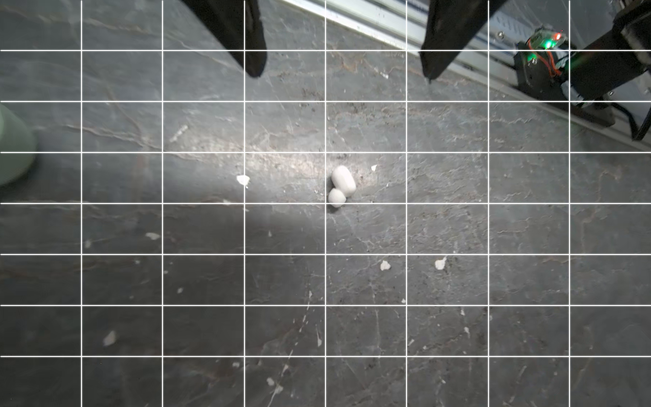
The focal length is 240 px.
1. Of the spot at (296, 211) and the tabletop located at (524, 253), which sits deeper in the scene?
the tabletop located at (524, 253)
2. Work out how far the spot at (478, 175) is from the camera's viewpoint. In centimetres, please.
approximately 23.0 cm
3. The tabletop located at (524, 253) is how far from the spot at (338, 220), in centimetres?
approximately 19.3 cm
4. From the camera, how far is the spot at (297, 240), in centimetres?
approximately 16.2 cm
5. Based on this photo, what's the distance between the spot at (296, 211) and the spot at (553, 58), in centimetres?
approximately 39.8 cm
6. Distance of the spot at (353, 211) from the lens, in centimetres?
approximately 18.0 cm
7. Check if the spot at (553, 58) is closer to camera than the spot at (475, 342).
nope
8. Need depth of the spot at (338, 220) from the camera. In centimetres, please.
approximately 17.4 cm
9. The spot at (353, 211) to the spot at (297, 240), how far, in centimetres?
approximately 4.6 cm
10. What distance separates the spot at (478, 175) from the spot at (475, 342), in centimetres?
approximately 14.1 cm
